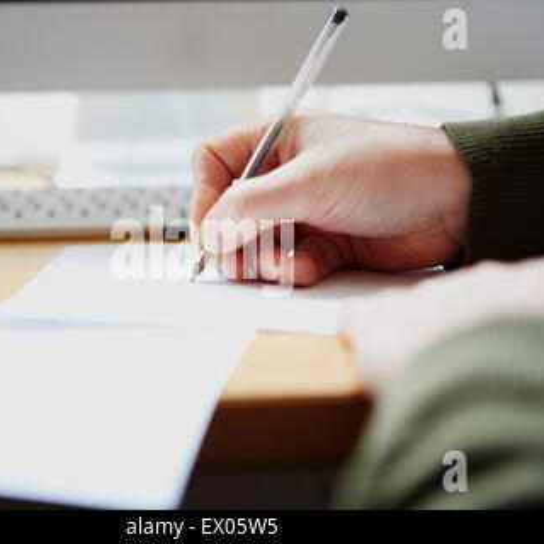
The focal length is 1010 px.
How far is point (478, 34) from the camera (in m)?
0.578
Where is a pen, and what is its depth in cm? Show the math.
Position in the image: (288, 106)
Opposite edges: (189, 279), (342, 7)
Apparent size = √((342 − 189)² + (279 − 7)²) = 312 px
Physical size ≈ 14.1 cm
Depth = focal length × physical size / apparent size = 1010 × 14.1 / 312 = 45.6 cm
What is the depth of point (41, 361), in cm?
36.5
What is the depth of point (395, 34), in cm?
56.7
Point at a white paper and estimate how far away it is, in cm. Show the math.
Position in the image: (172, 294)
Opposite edges: (16, 294), (413, 281)
Apparent size = √((413 − 16)² + (294 − 281)²) = 397 px
Physical size ≈ 16.7 cm
Depth = focal length × physical size / apparent size = 1010 × 16.7 / 397 = 42.5 cm
